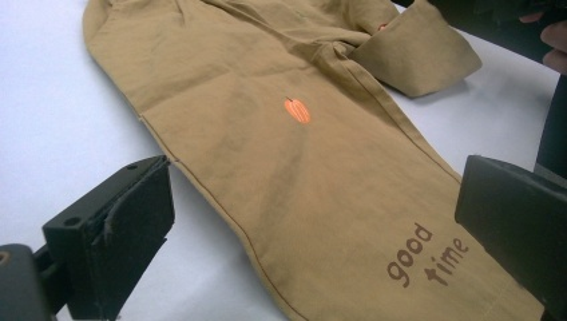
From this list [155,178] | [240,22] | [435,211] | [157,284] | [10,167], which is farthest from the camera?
[240,22]

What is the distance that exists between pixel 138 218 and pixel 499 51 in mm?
496

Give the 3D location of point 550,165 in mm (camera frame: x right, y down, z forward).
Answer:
(224, 4, 242)

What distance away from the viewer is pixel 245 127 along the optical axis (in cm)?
17.5

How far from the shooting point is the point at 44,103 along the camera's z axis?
0.604 feet

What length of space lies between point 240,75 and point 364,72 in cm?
10.6

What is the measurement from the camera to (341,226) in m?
0.162

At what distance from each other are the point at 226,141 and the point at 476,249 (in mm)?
157

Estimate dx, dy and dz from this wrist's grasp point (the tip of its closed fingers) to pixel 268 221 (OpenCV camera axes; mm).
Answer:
(-17, 27, 28)

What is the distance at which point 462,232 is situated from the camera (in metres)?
0.176

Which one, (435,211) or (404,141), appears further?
(404,141)

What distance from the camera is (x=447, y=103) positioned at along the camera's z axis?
0.280 m

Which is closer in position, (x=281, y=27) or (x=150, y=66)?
(x=150, y=66)

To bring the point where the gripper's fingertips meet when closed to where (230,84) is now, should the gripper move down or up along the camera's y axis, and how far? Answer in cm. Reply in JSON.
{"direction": "up", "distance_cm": 5.3}

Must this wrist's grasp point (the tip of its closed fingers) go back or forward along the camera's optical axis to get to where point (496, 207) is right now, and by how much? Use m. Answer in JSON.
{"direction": "back", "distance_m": 0.032}

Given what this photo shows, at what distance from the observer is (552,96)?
32.9 cm

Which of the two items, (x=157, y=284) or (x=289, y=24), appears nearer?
(x=157, y=284)

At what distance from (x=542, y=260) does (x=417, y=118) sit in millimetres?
205

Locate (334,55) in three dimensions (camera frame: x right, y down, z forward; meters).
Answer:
(0.046, -0.093, 0.256)

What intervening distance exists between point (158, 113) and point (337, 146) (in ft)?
0.386

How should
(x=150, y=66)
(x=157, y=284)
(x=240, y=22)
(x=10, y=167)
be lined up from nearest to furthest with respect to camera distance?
(x=157, y=284) → (x=10, y=167) → (x=150, y=66) → (x=240, y=22)

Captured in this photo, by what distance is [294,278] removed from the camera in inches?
5.35

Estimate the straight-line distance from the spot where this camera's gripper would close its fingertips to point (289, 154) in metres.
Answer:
0.067

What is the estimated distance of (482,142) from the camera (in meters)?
0.247

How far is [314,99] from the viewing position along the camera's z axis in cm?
23.2

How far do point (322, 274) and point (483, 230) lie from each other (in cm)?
7.8

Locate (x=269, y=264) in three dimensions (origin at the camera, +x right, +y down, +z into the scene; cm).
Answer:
(-0.6, 4.7, 13.2)
